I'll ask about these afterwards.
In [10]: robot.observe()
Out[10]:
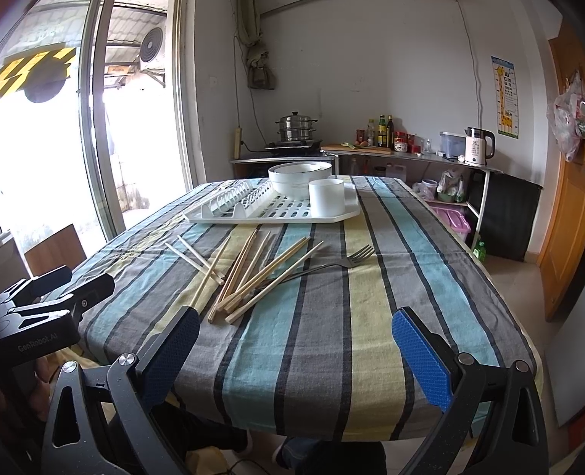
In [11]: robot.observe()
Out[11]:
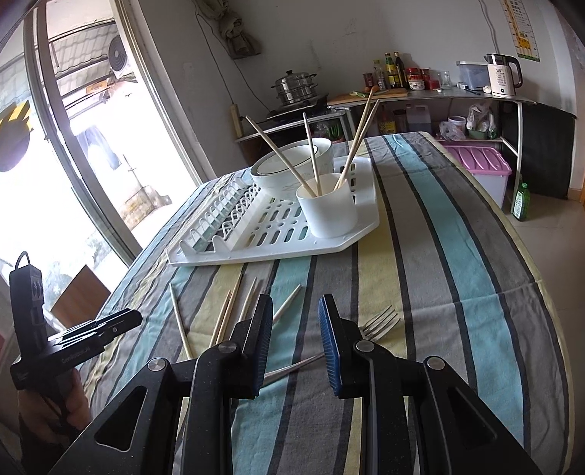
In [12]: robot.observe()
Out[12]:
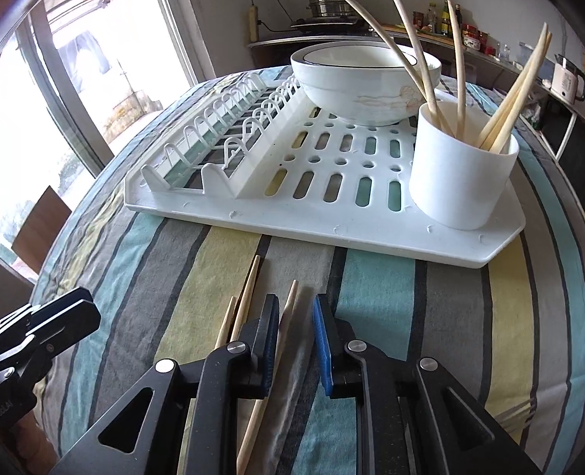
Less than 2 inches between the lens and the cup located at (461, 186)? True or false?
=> false
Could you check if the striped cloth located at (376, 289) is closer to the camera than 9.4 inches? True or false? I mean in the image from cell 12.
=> true
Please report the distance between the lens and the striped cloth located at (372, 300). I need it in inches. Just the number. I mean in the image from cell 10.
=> 10
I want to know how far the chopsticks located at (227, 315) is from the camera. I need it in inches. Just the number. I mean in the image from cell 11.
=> 10
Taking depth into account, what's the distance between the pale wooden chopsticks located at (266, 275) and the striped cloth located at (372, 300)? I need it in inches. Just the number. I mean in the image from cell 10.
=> 5
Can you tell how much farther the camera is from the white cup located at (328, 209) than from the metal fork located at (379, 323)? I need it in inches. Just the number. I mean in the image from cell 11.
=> 3
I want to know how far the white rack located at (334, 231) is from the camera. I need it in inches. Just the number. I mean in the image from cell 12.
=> 5
